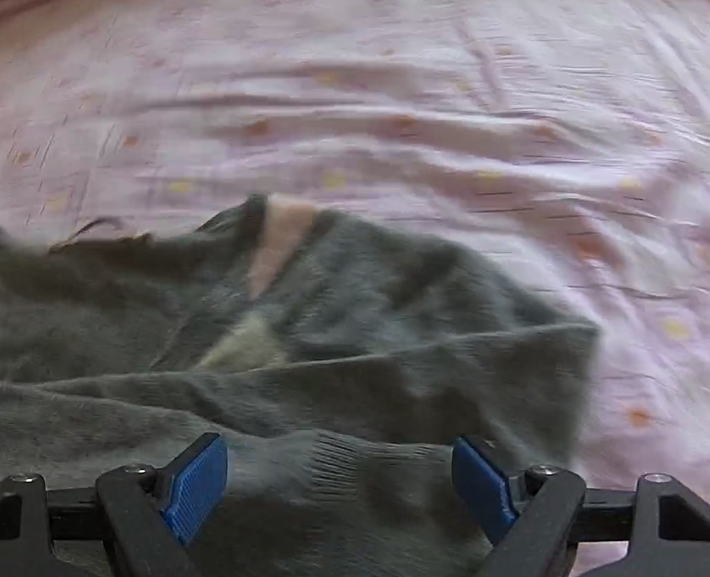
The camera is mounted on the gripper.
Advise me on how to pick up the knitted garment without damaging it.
Grip a thick fold of the fabric gently and lift slowly so the knit doesn't stretch or snag.

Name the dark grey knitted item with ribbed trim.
A folded sweater

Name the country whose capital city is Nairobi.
Nairobi is the capital of Kenya.

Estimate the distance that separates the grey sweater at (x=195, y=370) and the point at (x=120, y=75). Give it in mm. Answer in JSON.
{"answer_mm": 245}

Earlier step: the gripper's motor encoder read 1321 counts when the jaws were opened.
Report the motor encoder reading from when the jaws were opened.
The encoder read 1321 counts when the jaws were opened.

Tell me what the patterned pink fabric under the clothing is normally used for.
It looks like a bed covering, which is normally used to cover a bed.

